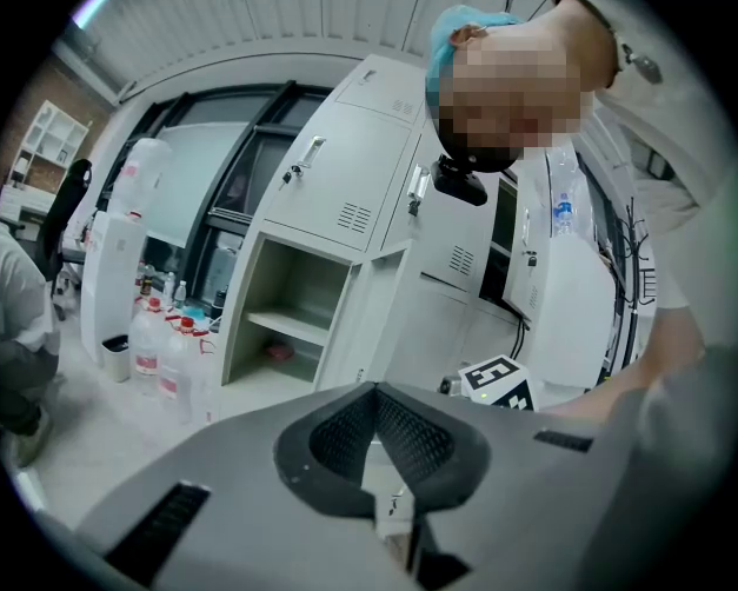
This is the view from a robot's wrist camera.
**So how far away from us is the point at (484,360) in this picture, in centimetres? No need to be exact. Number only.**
44

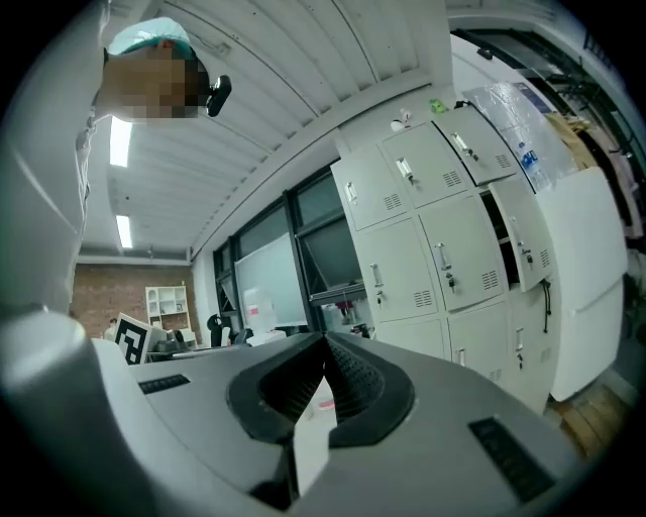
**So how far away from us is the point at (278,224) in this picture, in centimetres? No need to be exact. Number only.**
221

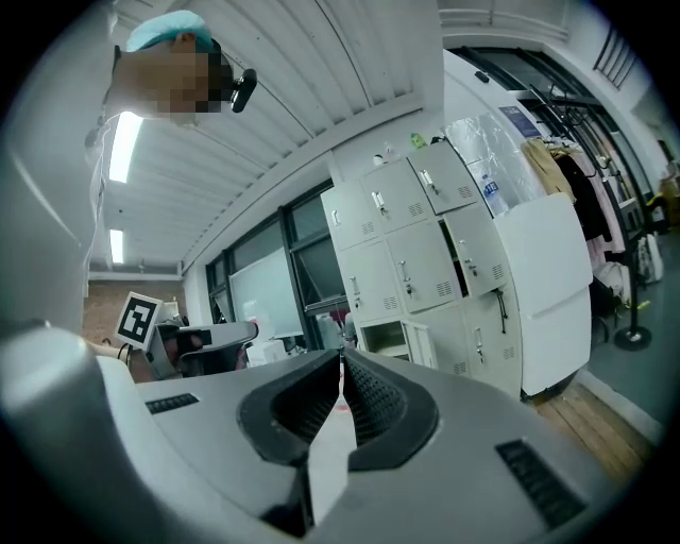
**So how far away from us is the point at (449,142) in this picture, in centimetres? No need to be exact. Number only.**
70

